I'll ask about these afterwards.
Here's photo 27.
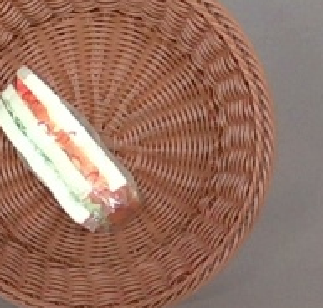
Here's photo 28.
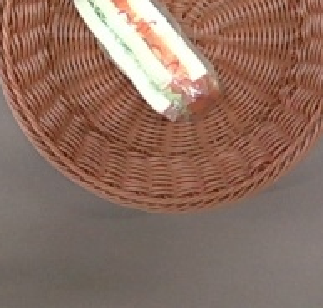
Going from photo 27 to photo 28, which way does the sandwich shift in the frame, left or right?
right
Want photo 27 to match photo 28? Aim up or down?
down
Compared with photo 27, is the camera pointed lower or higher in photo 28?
lower
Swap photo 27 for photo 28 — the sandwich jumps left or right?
right
